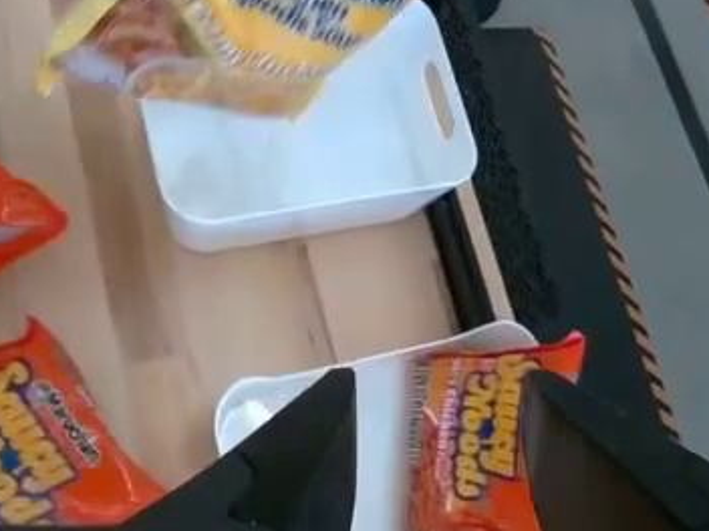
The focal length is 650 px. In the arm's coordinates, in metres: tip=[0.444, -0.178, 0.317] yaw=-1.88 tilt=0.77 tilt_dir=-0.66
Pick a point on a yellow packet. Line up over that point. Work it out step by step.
Yellow packet: at (248, 1)
Where the gripper would land: (229, 487)
Offset right in the picture ≈ -0.032 m (as if seen from straight overhead; perspective puts the point's pixel right of the landing spot)
Offset up in the picture ≈ 0.141 m
Picture right, in the arm's axes = (cos(yaw), sin(yaw)) = (cos(-1.88), sin(-1.88)) = (-0.304, -0.953)
Picture up, in the arm's axes = (-sin(yaw), cos(yaw)) = (0.953, -0.304)
Move = offset right · picture right + offset up · picture up = -0.032 · (-0.304, -0.953) + 0.141 · (0.953, -0.304) = (0.144, -0.012) m
Goal = tip + move = (0.444, -0.178) + (0.144, -0.012) = (0.588, -0.190) m
Distance to move = √(0.144² + (-0.012)²) = 0.144 m
Lined up before the move (within 0.02 m)? 0.144 ≥ 0.02, so no
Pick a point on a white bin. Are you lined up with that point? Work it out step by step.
White bin: at (266, 180)
Where the gripper would land: (229, 487)
Offset right in the picture ≈ 0.008 m
Offset up in the picture ≈ 0.203 m
Picture right, in the arm's axes = (cos(yaw), sin(yaw)) = (cos(-1.88), sin(-1.88)) = (-0.304, -0.953)
Picture up, in the arm's axes = (-sin(yaw), cos(yaw)) = (0.953, -0.304)
Move = offset right · picture right + offset up · picture up = 0.008 · (-0.304, -0.953) + 0.203 · (0.953, -0.304) = (0.191, -0.069) m
Goal = tip + move = (0.444, -0.178) + (0.191, -0.069) = (0.635, -0.247) m
Distance to move = √(0.191² + (-0.069)²) = 0.203 m
Lined up (within 0.02 m)? 0.203 ≥ 0.02, so no
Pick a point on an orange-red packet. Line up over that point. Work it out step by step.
Orange-red packet: at (3, 457)
Where the gripper would land: (229, 487)
Offset right in the picture ≈ -0.115 m
Offset up in the picture ≈ 0.008 m
Picture right, in the arm's axes = (cos(yaw), sin(yaw)) = (cos(-1.88), sin(-1.88)) = (-0.304, -0.953)
Picture up, in the arm's axes = (-sin(yaw), cos(yaw)) = (0.953, -0.304)
Move = offset right · picture right + offset up · picture up = -0.115 · (-0.304, -0.953) + 0.008 · (0.953, -0.304) = (0.043, 0.107) m
Goal = tip + move = (0.444, -0.178) + (0.043, 0.107) = (0.487, -0.071) m
Distance to move = √(0.043² + 0.107²) = 0.115 m
Lined up before the move (within 0.02 m)? 0.115 ≥ 0.02, so no
